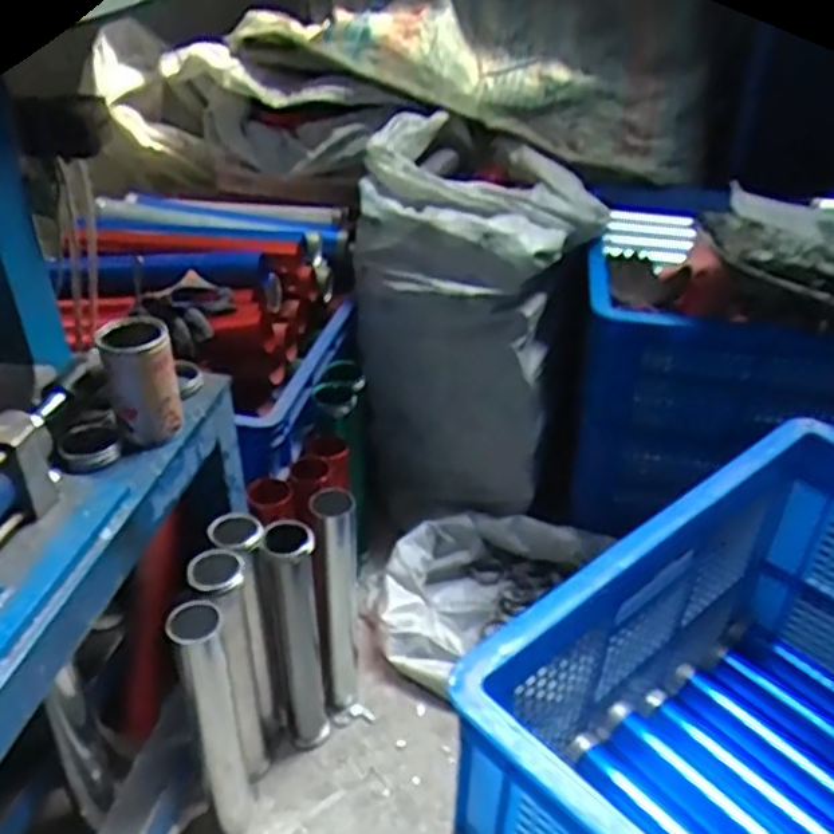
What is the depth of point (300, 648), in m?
0.993
